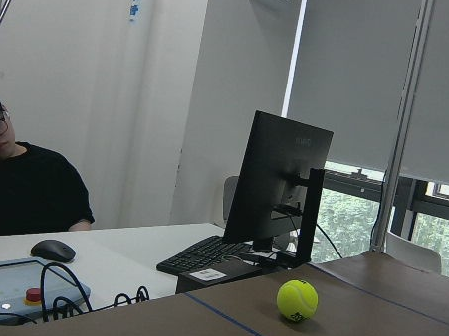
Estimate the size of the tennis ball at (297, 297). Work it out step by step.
Actual span: about 6.6 cm
Edge pixels: (297, 280), (297, 321)
Span in pixels = 321 - 280 = 41 px
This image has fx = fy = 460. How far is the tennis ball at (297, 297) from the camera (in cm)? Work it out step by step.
Depth = focal length * actual span / span in pixels = 460 * 6.6 / 41 = 74.0 cm
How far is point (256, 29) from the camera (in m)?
2.74
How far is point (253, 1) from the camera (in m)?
2.67
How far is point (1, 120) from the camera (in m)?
1.52
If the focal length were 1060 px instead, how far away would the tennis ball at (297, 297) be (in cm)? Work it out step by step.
Depth = focal length * actual span / span in pixels = 1060 * 6.6 / 41 = 170.6 cm
